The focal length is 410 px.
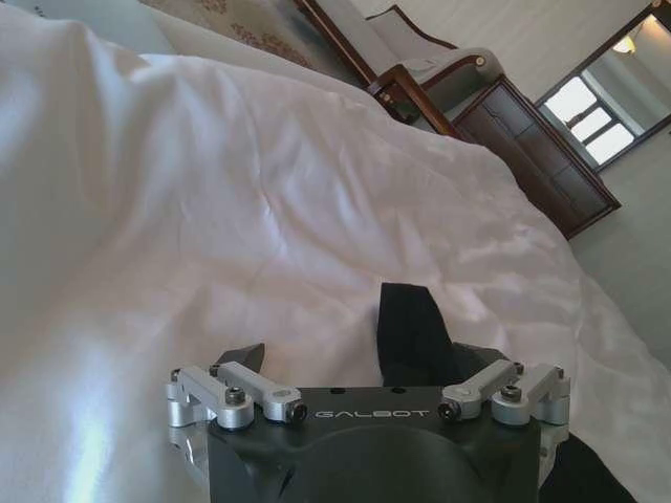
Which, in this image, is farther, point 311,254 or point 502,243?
point 502,243

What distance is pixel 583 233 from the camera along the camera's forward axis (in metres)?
3.08

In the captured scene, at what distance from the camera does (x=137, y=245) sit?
0.21 metres

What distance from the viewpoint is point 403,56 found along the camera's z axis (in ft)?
10.83

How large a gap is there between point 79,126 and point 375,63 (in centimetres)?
299.3

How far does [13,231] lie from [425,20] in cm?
379.2

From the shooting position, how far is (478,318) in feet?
1.26

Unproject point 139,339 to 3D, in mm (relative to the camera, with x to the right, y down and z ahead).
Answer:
(-84, 35, 174)

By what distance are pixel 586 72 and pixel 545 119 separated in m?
0.58

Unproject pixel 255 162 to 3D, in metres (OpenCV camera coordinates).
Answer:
(-0.057, -0.065, 0.286)

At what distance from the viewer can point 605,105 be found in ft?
9.44

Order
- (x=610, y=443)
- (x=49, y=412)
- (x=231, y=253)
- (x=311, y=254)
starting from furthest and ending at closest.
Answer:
(x=610, y=443) → (x=311, y=254) → (x=231, y=253) → (x=49, y=412)

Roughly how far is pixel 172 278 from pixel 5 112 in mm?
97

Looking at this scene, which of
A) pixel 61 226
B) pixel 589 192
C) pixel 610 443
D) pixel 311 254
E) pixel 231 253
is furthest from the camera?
pixel 589 192

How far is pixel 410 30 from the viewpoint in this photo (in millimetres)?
3279

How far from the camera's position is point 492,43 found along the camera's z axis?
3132mm

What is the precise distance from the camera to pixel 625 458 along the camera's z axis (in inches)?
19.04

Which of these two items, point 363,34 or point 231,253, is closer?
point 231,253

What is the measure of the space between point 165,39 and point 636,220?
10.963 ft

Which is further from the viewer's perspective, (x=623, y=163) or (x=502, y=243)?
(x=623, y=163)

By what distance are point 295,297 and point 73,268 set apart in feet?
0.40

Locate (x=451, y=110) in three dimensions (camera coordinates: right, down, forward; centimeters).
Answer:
(84.8, -109.5, 308.0)

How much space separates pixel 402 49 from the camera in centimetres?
330.9
